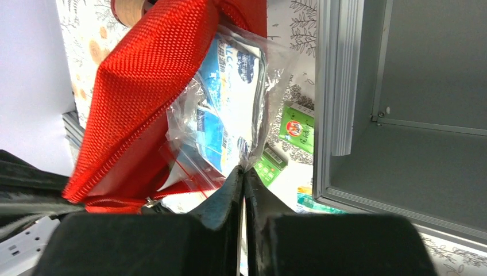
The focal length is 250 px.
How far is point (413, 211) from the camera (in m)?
0.103
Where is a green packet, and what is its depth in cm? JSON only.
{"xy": [296, 132], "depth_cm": 22.8}
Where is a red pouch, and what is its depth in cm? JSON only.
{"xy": [149, 67], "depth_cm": 8.9}
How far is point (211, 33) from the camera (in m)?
0.092
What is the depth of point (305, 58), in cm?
21.9
